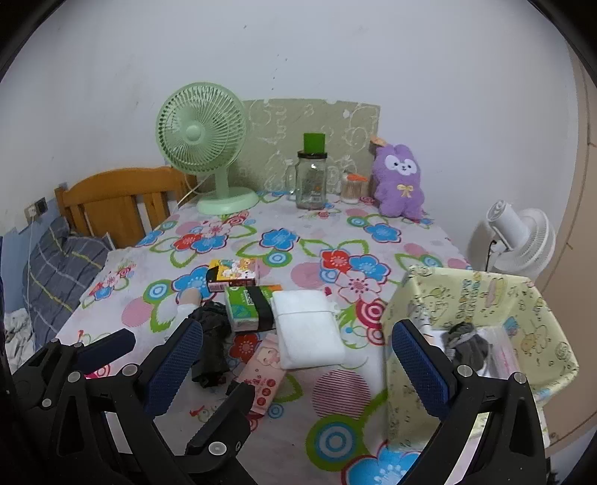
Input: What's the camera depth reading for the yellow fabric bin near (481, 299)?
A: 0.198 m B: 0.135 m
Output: A
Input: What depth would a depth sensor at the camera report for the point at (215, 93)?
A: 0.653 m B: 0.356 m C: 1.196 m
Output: B
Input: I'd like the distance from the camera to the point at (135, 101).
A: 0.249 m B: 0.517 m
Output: B
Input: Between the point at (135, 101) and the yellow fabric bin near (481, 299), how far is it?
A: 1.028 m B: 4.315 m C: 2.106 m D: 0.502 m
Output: A
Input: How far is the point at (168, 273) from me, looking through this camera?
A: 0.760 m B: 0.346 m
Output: B
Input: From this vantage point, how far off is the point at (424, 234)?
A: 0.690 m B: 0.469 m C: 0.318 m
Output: B
